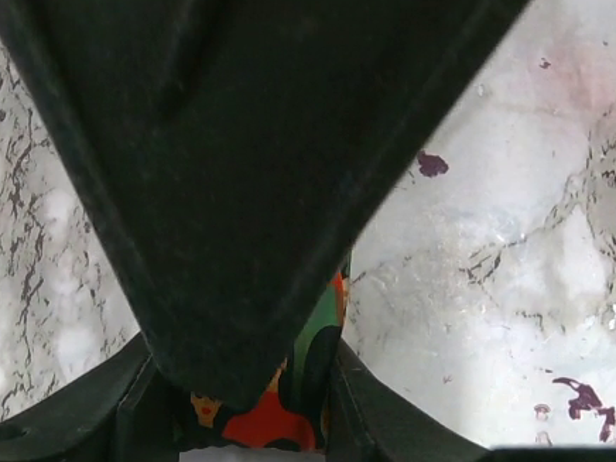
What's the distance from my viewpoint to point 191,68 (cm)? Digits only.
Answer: 5.3
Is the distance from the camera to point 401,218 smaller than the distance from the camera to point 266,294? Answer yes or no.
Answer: No
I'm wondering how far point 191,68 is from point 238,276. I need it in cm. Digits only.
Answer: 2.2
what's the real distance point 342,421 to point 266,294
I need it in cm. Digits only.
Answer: 4.3
